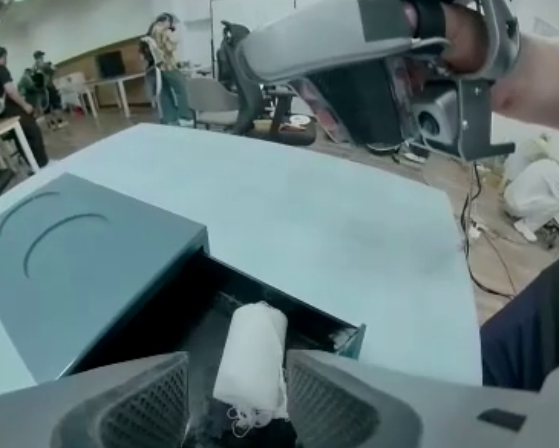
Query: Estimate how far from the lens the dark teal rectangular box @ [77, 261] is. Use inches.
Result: 5.1 inches
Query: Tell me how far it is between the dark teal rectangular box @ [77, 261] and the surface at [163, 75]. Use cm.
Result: 359.5 centimetres
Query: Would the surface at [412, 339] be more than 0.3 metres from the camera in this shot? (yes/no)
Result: No
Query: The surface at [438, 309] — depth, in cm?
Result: 21.9 centimetres
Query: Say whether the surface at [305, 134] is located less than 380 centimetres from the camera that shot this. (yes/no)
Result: Yes
